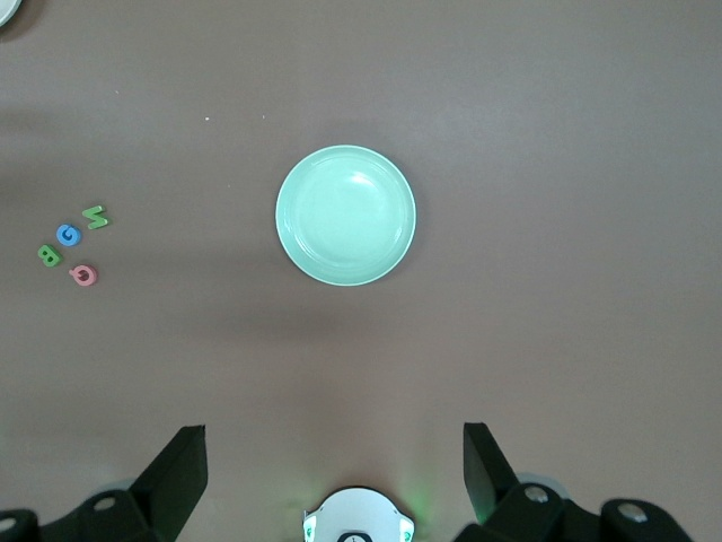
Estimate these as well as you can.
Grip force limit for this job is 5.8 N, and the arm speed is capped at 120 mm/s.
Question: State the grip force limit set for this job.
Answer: 5.8 N

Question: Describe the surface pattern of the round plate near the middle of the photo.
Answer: plain, solid colour

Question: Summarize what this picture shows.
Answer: A mint-green plate sits on a plain grayish-brown surface with a few small colourful letters to its left, while black gripper parts and a white rounded device show along the bottom edge.

Question: Camera distance of the green plate at pixel (346, 216)?
Answer: About 25.1 inches

Question: What's the z-distance of the spot at (393, 410) from the camera?
Answer: About 27.8 inches

Question: What's the as-the-crow-flies distance from the green plate at pixel (346, 216) to the spot at (125, 258)?
Answer: About 13.7 inches

